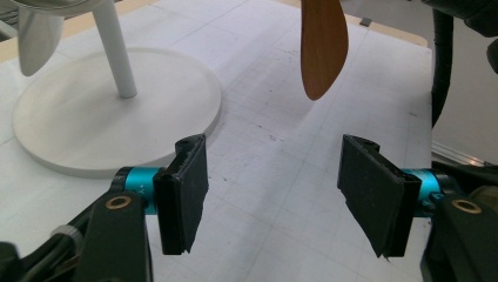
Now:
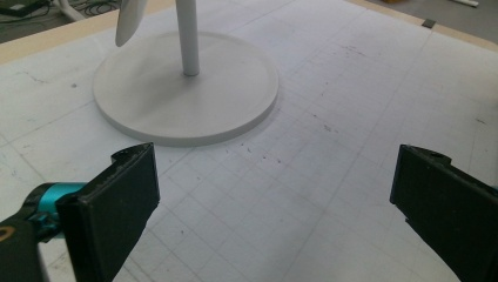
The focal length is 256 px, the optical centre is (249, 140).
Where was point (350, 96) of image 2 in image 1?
[294, 102]
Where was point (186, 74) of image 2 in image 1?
[122, 97]
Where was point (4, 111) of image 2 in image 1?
out of view
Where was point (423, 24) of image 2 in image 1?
[361, 22]
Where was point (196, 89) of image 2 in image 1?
[134, 112]
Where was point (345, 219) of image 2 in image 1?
[293, 230]
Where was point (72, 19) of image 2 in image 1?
[4, 35]
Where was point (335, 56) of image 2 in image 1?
[278, 62]
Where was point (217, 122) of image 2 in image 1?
[157, 146]
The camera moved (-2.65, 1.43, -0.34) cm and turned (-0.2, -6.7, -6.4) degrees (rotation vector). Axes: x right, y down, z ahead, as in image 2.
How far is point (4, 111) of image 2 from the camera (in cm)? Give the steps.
In image 1: out of view, so can't triangulate
Depth by eye ~ 24.9 cm
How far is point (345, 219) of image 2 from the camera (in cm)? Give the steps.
In image 1: (293, 230)
Lens distortion: small
Corrected for the turn = (293, 230) rotated by (0.2, 6.7, 6.4) degrees = (314, 237)
Disparity in x = 314 - 345 = -31 px
Pixels from centre = 314 - 249 = 65 px
Depth = (focal length * move right - pixels from centre * move ahead) / disparity = (256 * (-2.65) - 65 * (-0.34)) / (-31) = (-678.4 - (-22.1)) / (-31) = -656.3 / (-31) = 21.2 cm
